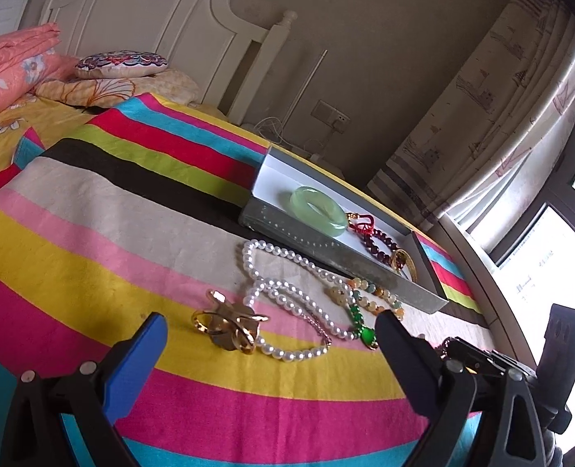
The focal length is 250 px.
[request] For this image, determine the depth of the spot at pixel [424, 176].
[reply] Approx. 844 millimeters
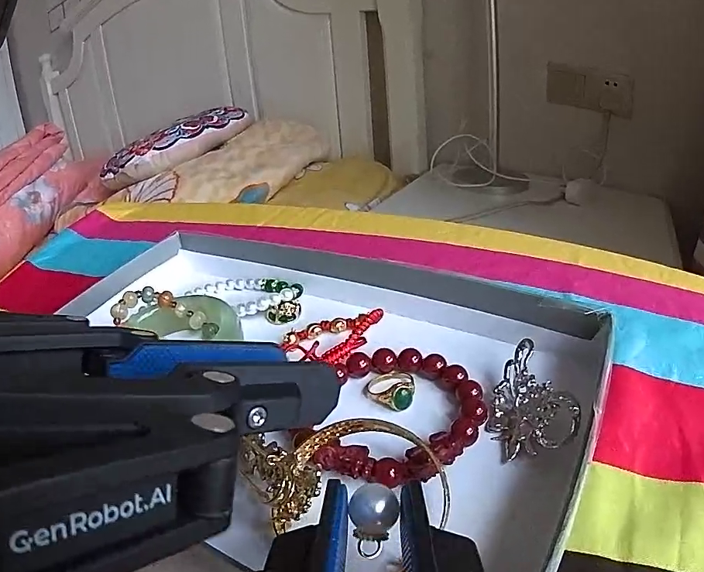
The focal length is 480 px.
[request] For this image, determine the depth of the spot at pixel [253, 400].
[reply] Approx. 93 millimeters
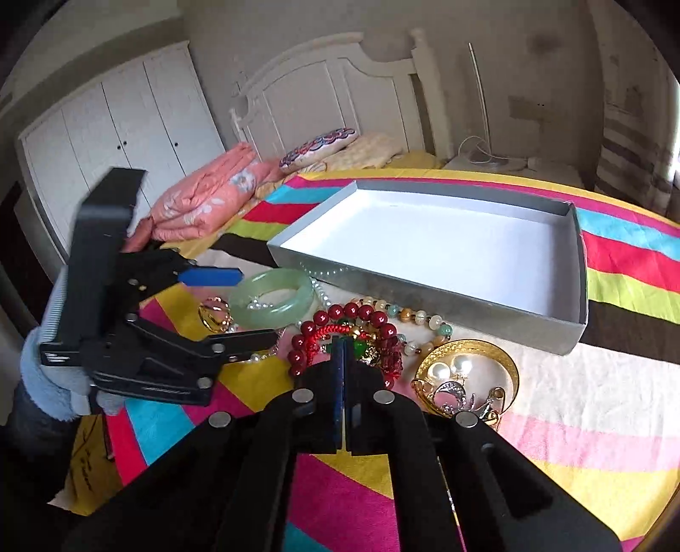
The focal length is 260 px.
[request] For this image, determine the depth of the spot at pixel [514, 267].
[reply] Approx. 184 millimeters
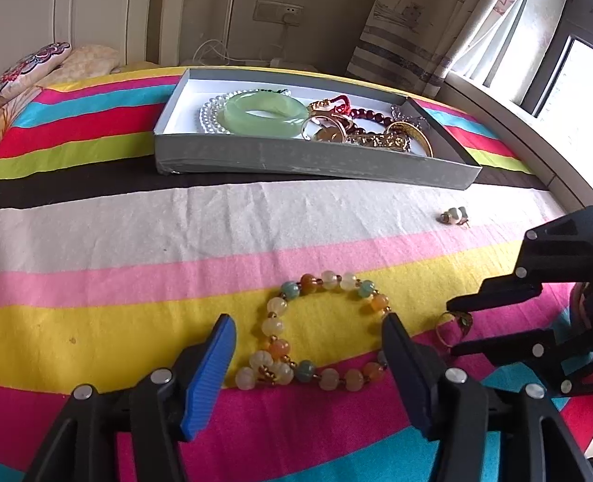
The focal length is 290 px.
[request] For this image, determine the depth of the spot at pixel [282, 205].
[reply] Approx. 187 millimeters
